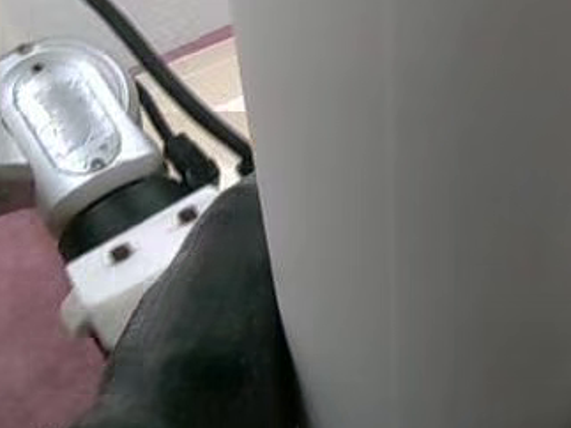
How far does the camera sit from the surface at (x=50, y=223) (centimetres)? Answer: 25.5 centimetres
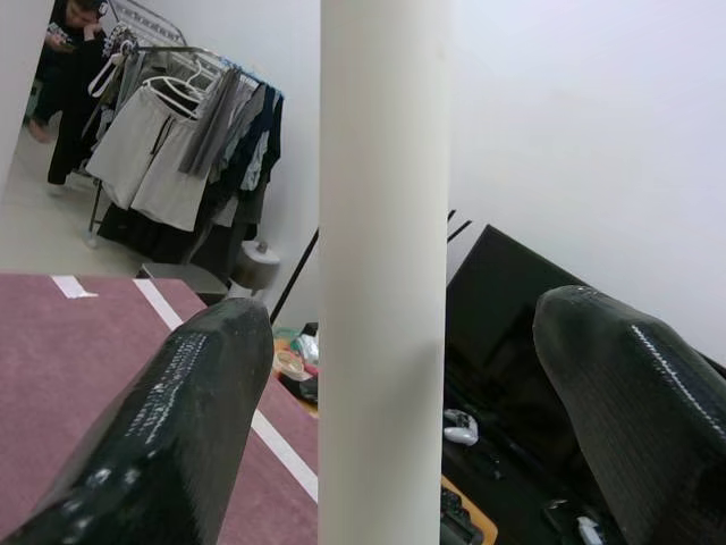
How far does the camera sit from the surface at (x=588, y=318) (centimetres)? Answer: 8.0 centimetres
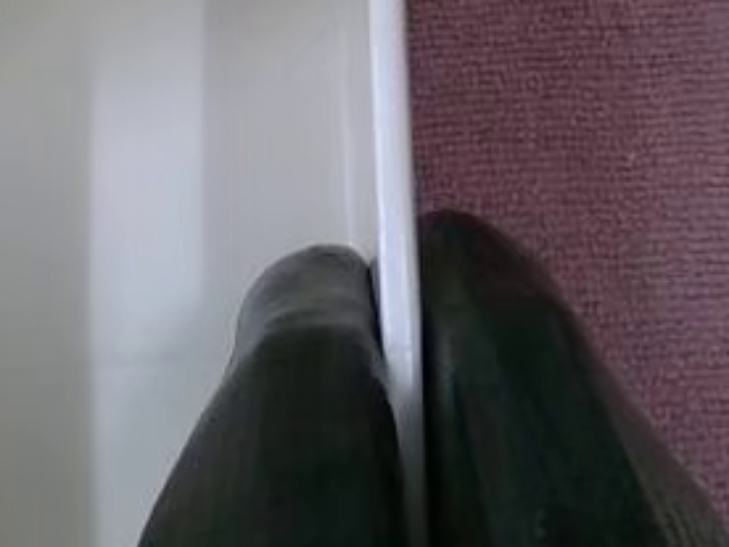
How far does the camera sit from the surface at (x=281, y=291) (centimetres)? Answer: 8.1 centimetres
